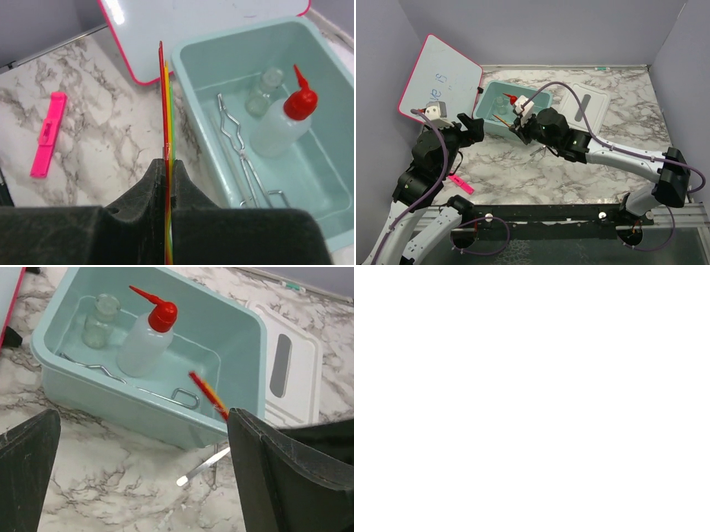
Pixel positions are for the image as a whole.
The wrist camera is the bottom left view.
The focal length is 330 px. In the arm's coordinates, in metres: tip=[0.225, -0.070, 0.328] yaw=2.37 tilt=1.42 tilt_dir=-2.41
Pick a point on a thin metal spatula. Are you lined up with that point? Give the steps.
Thin metal spatula: pixel (205, 466)
Where the gripper would land if lowered vertically: (54, 512)
Offset right in the image: about 0.216 m
Offset up in the image: about 0.078 m
Image right, in the arm's axes = (cos(yaw), sin(yaw)) = (cos(2.37), sin(2.37)) = (-0.717, 0.697)
Image up, in the arm's axes = (-sin(yaw), cos(yaw)) = (-0.697, -0.717)
Move = offset right * image right + offset up * image up = 0.216 * (-0.717, 0.697) + 0.078 * (-0.697, -0.717) = (-0.209, 0.095) m
Target = tip + move = (0.225, -0.070) + (-0.209, 0.095) = (0.016, 0.025) m
Length of the move = sqrt((-0.209)^2 + 0.095^2) = 0.230 m
Lined up (within 0.02 m)? 0.230 >= 0.02, so no
